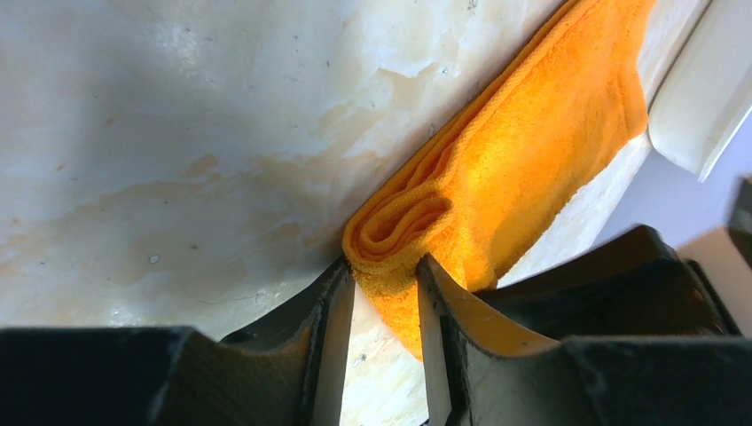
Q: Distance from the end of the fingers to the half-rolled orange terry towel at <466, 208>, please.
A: 47 millimetres
